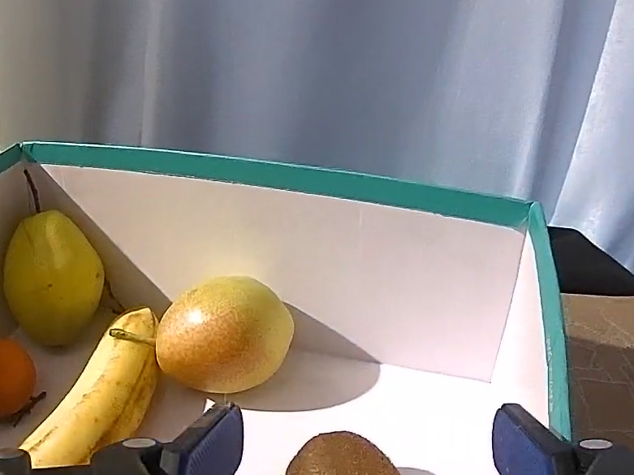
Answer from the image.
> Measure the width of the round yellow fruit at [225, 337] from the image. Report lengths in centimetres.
6.1
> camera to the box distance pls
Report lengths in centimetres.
30.0
